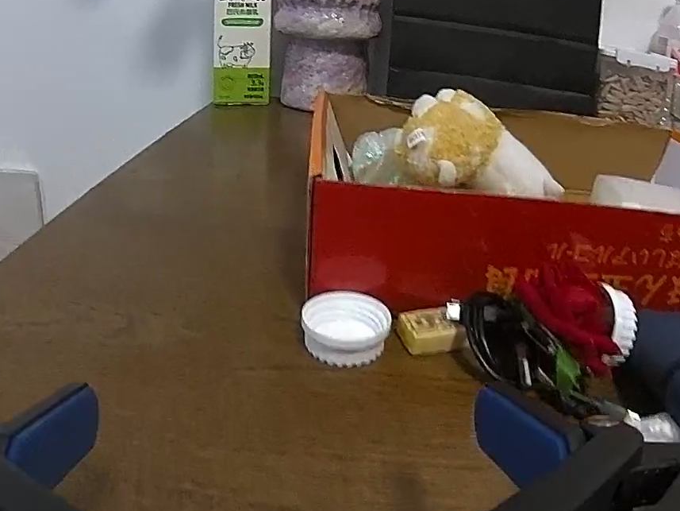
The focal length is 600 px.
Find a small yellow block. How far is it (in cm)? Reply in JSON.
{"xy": [432, 330], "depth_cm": 27.3}
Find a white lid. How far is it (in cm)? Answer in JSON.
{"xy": [346, 329], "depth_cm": 26.6}
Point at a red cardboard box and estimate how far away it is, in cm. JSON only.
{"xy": [531, 249], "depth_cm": 27.4}
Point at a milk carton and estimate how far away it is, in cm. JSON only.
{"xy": [243, 15], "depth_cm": 71.0}
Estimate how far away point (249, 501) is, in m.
0.194
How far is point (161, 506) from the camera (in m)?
0.189
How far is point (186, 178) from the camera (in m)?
0.492
